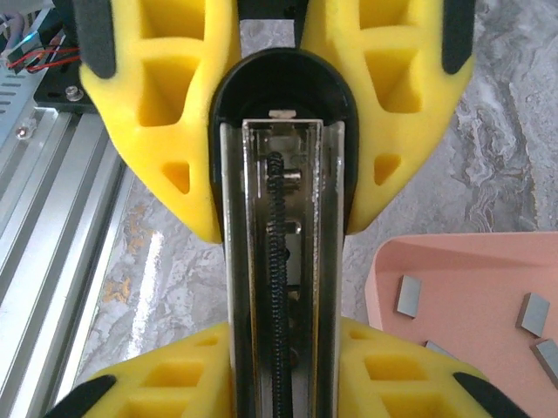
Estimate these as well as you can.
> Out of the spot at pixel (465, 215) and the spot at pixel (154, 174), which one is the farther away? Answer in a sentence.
I think the spot at pixel (465, 215).
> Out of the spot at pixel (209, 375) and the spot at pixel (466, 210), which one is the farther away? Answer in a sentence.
I think the spot at pixel (466, 210).
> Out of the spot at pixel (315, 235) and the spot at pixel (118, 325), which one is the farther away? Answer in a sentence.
I think the spot at pixel (118, 325).
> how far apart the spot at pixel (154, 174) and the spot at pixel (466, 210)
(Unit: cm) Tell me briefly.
Roughly 26 centimeters in a straight line.
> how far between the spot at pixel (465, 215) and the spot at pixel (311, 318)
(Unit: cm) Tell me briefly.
Looks like 23 centimeters.
